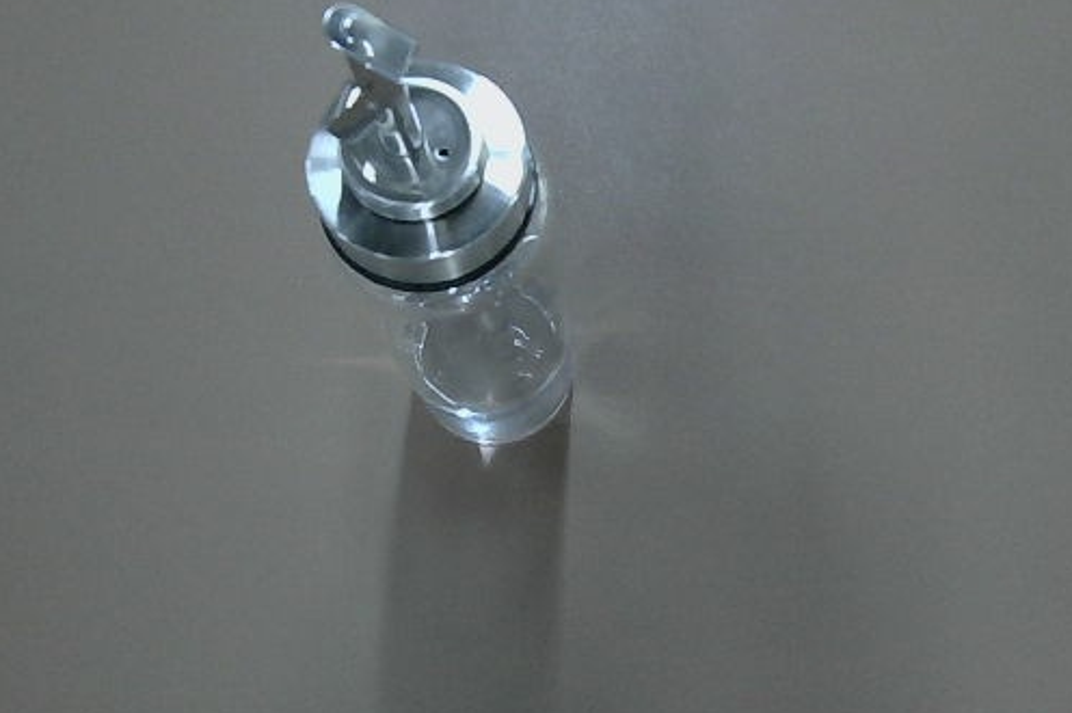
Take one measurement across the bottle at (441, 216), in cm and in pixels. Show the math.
Physical span ≈ 5.1 cm
Edge pixels: (338, 256), (542, 178)
Apparent span = √((542 - 338)² + (256 - 178)²) = 218 px
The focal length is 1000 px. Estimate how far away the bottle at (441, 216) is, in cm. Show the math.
Depth = focal length · physical span / apparent span = 1000 · 5.1 / 218 = 23.4 cm
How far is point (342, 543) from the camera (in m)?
0.369
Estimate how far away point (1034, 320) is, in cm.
37.9
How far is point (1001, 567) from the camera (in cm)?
35.5
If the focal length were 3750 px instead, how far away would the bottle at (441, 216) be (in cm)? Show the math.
Depth = focal length · physical span / apparent span = 3750 · 5.1 / 218 = 87.7 cm
